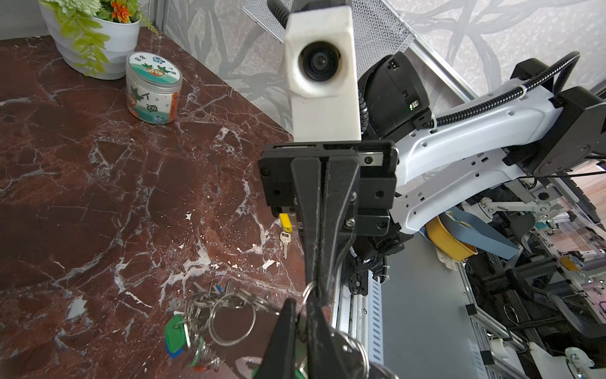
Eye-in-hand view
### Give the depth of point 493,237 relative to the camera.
66.4 centimeters

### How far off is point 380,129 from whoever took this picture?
21.5 centimeters

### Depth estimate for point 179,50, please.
59.7 centimeters

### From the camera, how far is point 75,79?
38.0 centimeters

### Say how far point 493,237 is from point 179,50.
107.3 centimeters

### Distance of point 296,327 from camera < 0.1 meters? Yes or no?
yes

